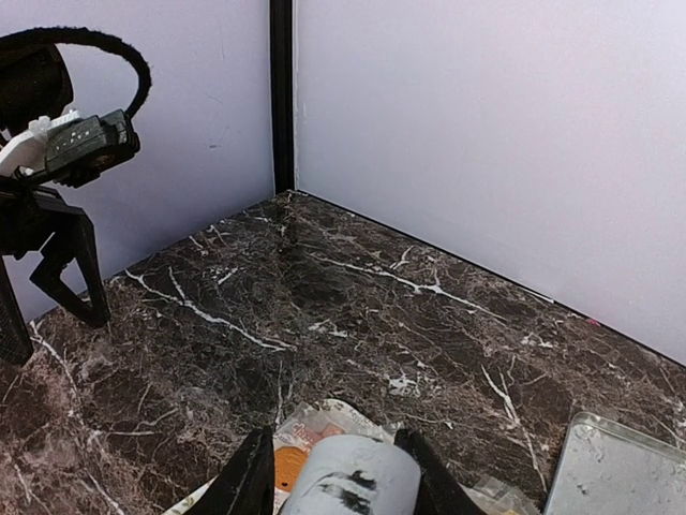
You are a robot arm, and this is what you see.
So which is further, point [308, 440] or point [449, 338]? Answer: point [449, 338]
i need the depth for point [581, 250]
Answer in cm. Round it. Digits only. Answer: 42
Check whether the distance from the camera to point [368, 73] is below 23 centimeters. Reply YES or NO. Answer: NO
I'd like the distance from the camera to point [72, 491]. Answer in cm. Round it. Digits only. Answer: 22
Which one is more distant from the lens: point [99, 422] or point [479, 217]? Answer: point [479, 217]
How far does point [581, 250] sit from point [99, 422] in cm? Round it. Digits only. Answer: 60
